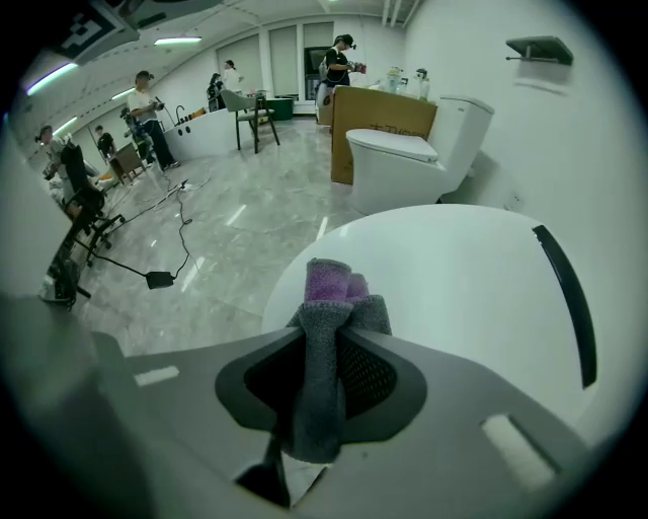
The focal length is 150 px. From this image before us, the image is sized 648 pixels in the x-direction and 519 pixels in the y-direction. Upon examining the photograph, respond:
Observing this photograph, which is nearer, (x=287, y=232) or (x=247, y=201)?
(x=287, y=232)

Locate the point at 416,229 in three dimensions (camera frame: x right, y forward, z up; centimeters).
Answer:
(12.6, 18.9, 3.2)

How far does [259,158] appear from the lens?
1431 millimetres

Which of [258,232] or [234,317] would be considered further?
[258,232]

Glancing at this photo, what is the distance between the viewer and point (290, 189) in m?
1.048

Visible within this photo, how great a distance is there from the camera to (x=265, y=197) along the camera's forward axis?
3.237 feet

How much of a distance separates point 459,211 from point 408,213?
0.101 metres

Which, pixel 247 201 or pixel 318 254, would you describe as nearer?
pixel 318 254

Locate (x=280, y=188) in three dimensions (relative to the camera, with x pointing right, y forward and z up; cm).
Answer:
(-31.8, 105.8, 47.9)

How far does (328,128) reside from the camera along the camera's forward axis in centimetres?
239.0

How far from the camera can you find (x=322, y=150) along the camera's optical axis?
1570mm

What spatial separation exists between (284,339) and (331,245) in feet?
0.390

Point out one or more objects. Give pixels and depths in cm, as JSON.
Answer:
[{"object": "toilet", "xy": [413, 168], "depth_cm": 57.3}]

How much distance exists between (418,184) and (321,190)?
642 mm

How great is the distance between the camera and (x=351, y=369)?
80mm

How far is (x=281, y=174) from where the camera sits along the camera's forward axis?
118.5 cm

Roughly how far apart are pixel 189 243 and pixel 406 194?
1245 millimetres

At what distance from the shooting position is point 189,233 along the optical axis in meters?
0.784
